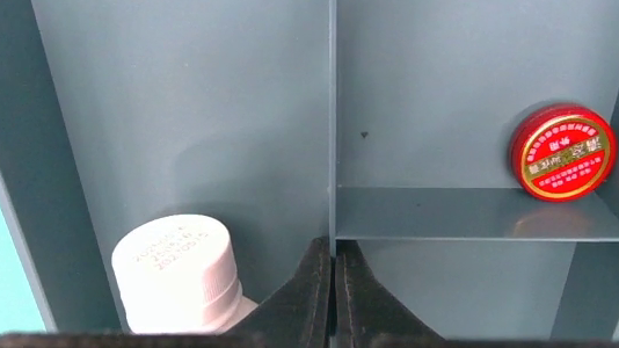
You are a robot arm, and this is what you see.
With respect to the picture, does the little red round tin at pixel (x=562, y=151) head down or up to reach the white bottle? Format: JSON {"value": "down"}
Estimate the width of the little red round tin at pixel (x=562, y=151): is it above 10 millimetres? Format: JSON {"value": true}
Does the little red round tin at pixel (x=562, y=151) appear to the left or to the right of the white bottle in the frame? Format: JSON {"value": "right"}
